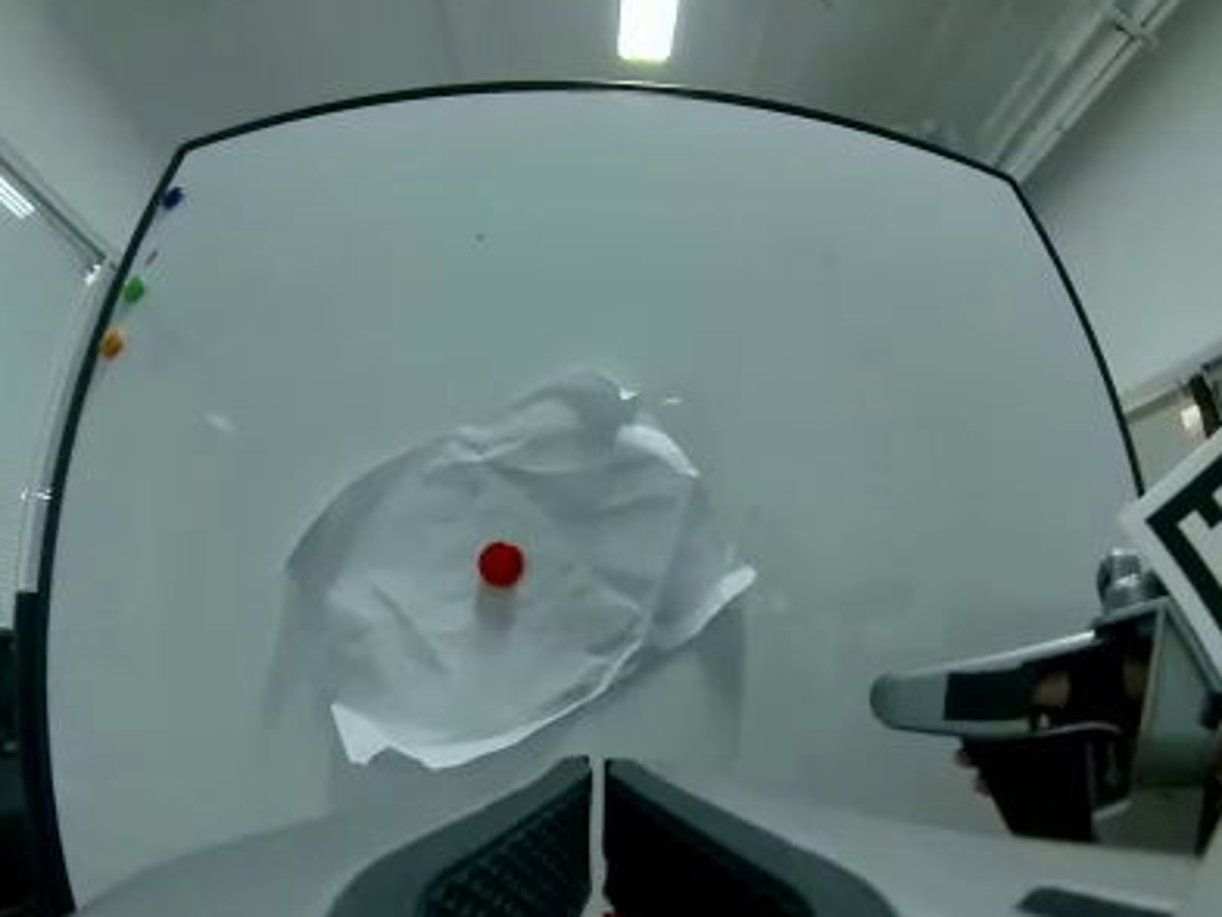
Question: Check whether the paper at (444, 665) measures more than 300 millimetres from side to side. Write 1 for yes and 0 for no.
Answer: 0

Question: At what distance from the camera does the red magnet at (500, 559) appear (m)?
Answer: 0.310 metres

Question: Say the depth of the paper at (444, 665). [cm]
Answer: 29.5 centimetres

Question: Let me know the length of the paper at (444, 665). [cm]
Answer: 29.8 centimetres

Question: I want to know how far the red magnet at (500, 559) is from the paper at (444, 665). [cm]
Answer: 8.0 centimetres

